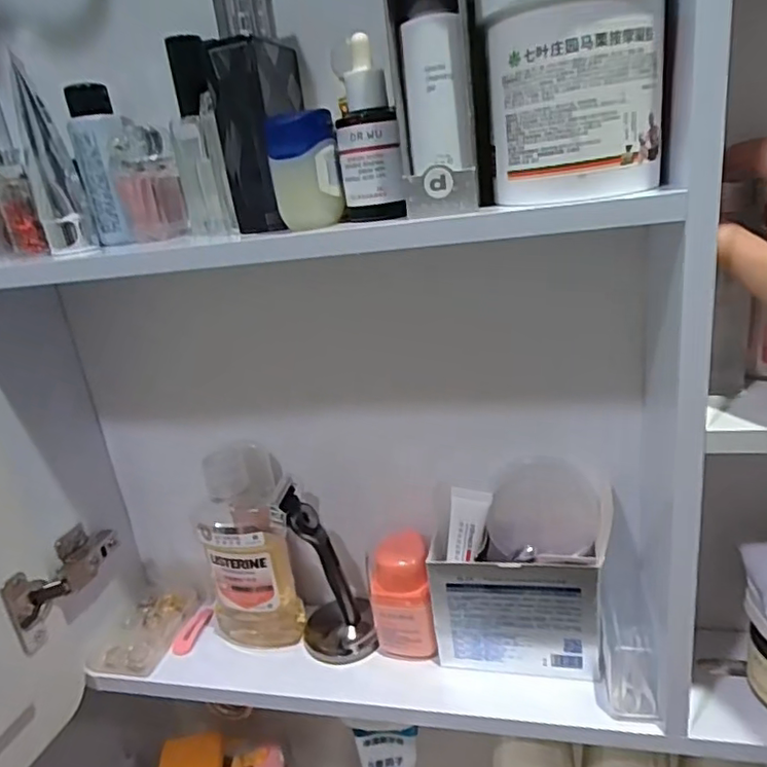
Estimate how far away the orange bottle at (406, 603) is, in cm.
47.6
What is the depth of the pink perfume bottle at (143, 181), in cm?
40.3
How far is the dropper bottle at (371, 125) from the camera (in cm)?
33.3
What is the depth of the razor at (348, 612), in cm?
49.3
